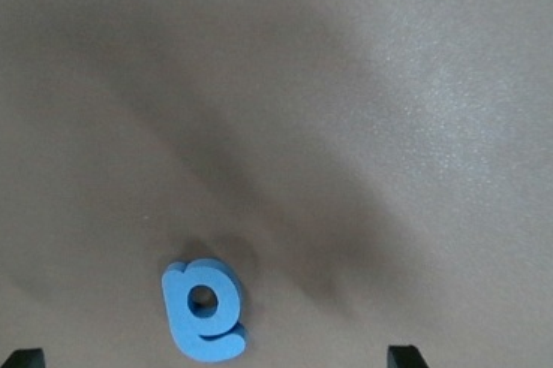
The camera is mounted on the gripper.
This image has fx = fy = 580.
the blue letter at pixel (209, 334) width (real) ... 2 cm
